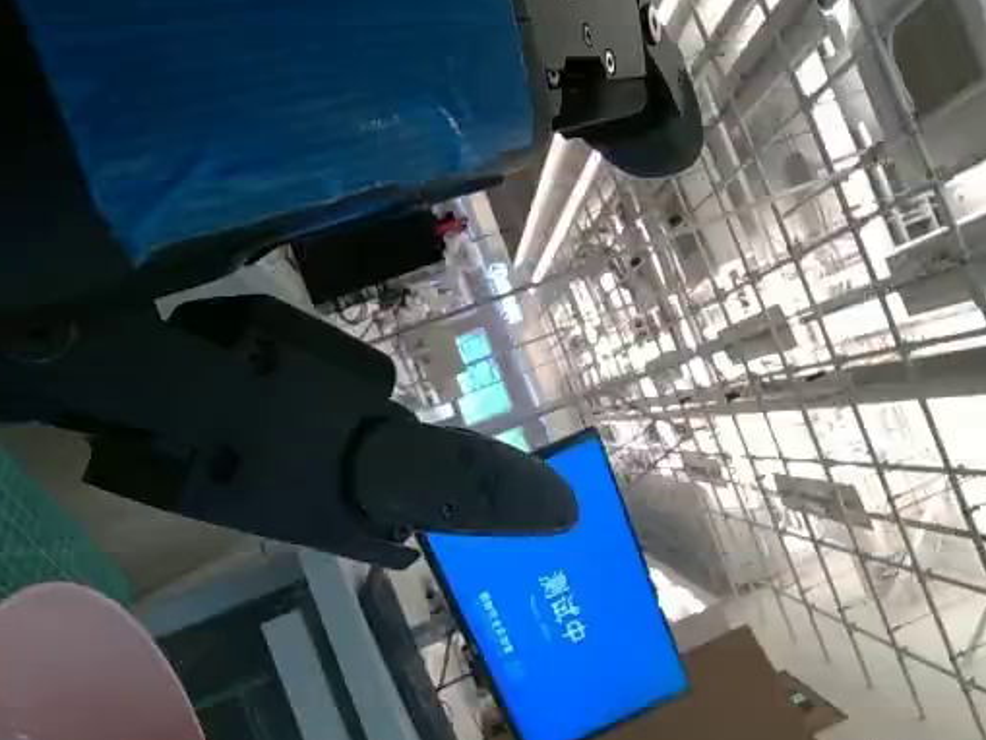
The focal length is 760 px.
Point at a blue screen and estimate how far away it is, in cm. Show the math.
Location: (564, 609)
Edges: (463, 638), (644, 560)
Size in pixels = √((644 - 463)² + (638 - 560)²) = 197 px
Physical size ≈ 33.3 cm
Distance from the camera = focal length · physical size / size in pixels = 760 · 33.3 / 197 = 128.5 cm
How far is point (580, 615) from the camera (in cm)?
129.0
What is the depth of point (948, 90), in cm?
278.6
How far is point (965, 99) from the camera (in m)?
2.73
